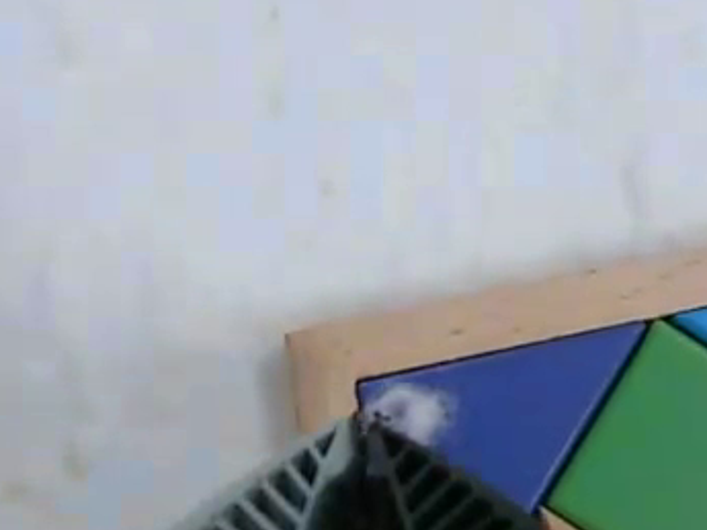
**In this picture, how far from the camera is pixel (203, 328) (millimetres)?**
Roughly 158 millimeters.

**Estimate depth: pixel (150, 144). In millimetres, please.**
Around 163 millimeters.

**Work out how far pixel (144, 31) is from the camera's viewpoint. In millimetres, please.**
Looks like 167 millimeters.

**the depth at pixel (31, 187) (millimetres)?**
163 millimeters from the camera.

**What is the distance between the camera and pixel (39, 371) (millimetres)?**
About 158 millimeters from the camera.

